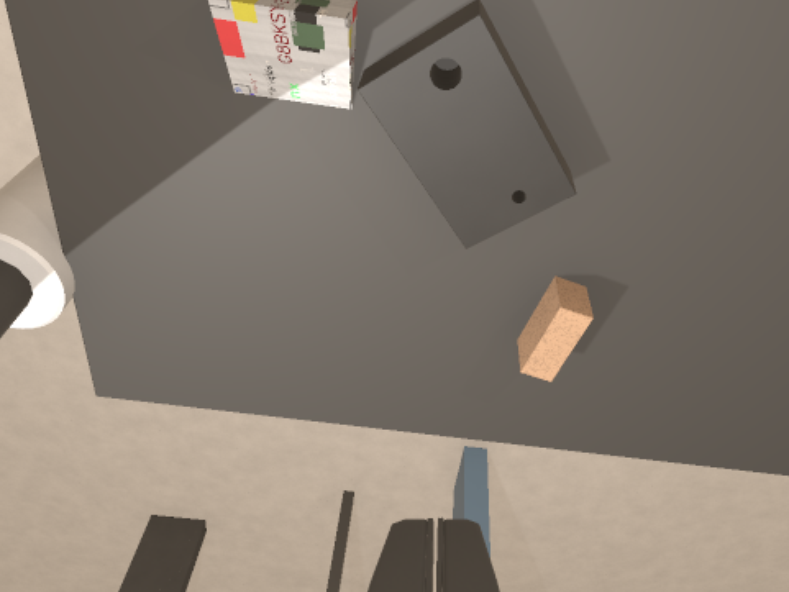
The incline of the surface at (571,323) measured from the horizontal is 0 deg.
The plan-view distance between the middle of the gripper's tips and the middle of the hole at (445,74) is 1.3 cm.
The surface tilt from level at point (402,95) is 0 deg.
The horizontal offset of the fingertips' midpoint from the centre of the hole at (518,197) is 9.9 cm.
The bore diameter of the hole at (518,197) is 0.9 cm.
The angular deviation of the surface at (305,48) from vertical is 58 deg.
